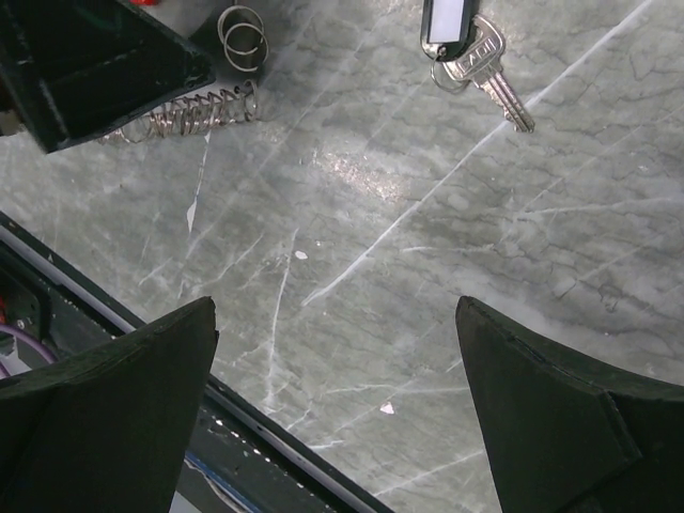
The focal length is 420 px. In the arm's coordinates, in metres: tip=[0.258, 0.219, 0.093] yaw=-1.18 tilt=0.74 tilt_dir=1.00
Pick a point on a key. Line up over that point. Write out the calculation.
Key: pixel (478, 66)
Going straight down, the gripper lands at: (413, 249)
Gap right in the image ≈ 0.027 m
Gap up in the image ≈ 0.085 m
Image right, in the arm's axes = (cos(yaw), sin(yaw)) = (cos(-1.18), sin(-1.18)) = (0.381, -0.925)
Image up, in the arm's axes = (-sin(yaw), cos(yaw)) = (0.925, 0.381)
Move = gap right × image right + gap up × image up = 0.027 × (0.381, -0.925) + 0.085 × (0.925, 0.381) = (0.089, 0.007) m
Target = tip + move = (0.258, 0.219) + (0.089, 0.007) = (0.347, 0.226) m
Length of the move = √(0.089² + 0.007²) = 0.089 m
Lined up before moving (within 0.02 m)? 0.089 ≥ 0.02, so no
